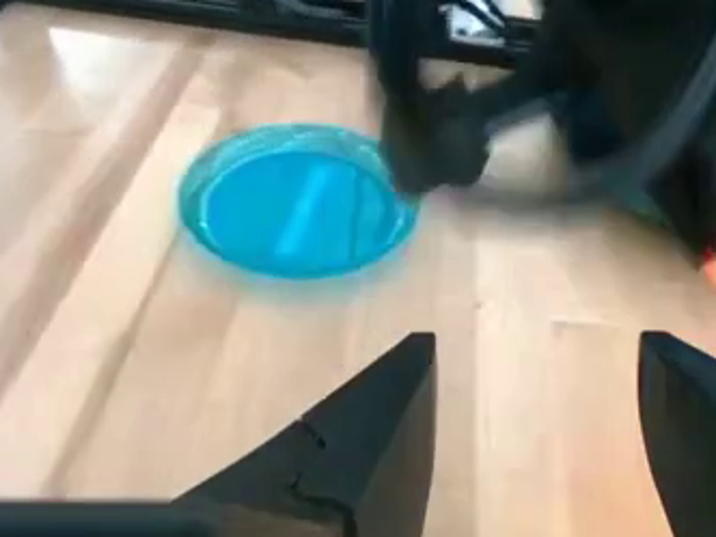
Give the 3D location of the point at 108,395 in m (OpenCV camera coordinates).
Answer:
(-0.122, 0.063, 0.371)

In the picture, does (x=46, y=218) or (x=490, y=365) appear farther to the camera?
(x=46, y=218)

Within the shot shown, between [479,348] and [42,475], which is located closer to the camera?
[42,475]

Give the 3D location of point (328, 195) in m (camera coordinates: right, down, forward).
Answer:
(-0.018, -0.051, 0.485)

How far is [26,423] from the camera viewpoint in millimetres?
359

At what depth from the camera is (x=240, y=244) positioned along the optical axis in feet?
1.464

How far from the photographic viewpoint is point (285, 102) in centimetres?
56.9

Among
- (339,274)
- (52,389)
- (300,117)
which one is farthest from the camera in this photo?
(300,117)

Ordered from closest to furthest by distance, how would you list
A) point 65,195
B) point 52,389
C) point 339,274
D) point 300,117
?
1. point 52,389
2. point 339,274
3. point 65,195
4. point 300,117

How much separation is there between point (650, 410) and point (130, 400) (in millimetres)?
317

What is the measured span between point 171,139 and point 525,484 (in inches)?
13.76

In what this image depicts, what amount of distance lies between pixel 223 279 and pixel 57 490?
143 millimetres

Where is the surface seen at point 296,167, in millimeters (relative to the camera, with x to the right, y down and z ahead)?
(-41, -72, 503)

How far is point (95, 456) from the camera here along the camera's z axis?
34.8 cm

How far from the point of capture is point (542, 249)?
458 mm

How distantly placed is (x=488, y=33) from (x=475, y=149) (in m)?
0.475

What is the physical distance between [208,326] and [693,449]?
0.346m

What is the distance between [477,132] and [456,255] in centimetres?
24.9

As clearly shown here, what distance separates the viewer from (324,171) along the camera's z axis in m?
0.501

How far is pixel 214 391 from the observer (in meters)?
0.374

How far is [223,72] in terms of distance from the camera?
0.596 meters

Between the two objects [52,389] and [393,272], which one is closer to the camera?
[52,389]

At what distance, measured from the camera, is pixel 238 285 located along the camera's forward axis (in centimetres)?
42.6
